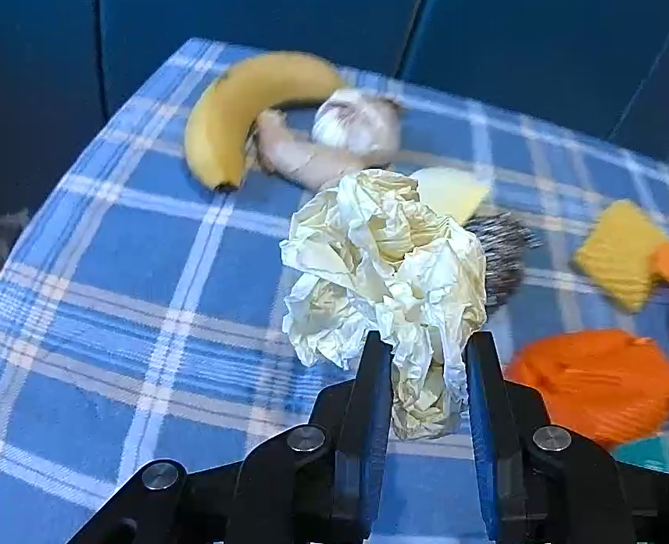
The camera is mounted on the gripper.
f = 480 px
spatial distance the banana @ (x=245, y=112) to pixel (x=607, y=343): 24 centimeters.
spatial distance pixel (x=356, y=315) to pixel (x=418, y=148): 23 centimeters.
spatial distance pixel (x=503, y=18) to pixel (x=255, y=370): 56 centimeters.
spatial distance pixel (x=398, y=301) to pixel (x=508, y=259): 13 centimeters.
the banana @ (x=245, y=112) distance to camera: 28 centimeters.
farther target (pixel (x=398, y=301), pixel (x=418, y=148)): Pixel (x=418, y=148).
depth of pixel (x=255, y=370): 20 centimeters.
pixel (x=607, y=343) depth estimate: 20 centimeters.
